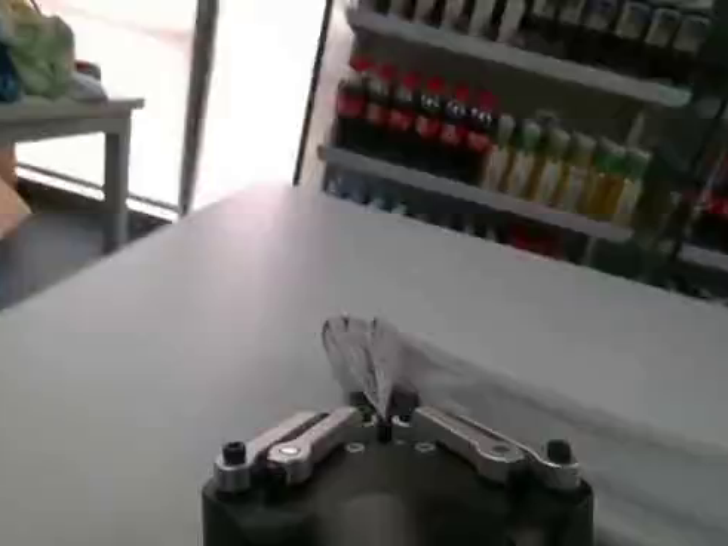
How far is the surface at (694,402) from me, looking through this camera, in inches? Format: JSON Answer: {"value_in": 14.9}
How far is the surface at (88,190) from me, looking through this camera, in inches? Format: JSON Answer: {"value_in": 89.8}
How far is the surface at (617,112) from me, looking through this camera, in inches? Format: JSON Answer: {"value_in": 61.9}
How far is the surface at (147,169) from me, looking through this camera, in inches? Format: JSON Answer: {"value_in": 86.7}
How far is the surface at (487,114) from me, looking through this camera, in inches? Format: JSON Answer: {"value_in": 51.9}
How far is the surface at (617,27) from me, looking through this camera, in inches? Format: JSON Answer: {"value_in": 48.3}
